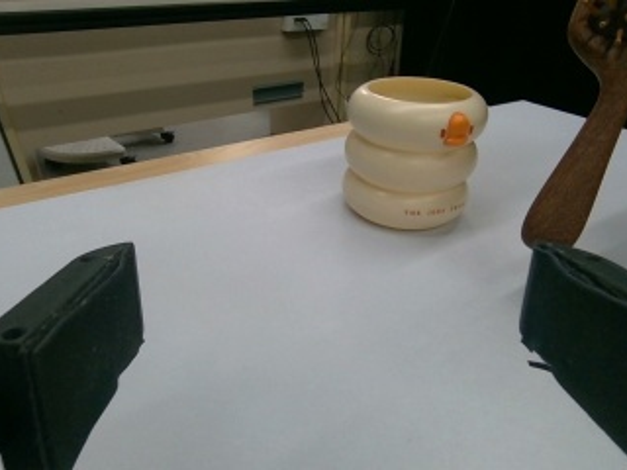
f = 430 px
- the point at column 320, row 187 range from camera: 40.4 cm
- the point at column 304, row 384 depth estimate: 21.5 cm
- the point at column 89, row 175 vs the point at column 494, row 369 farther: the point at column 89, row 175
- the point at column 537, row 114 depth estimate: 60.6 cm
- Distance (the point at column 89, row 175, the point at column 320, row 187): 26.2 cm
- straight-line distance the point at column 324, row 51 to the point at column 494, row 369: 155.4 cm
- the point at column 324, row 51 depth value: 158.7 cm
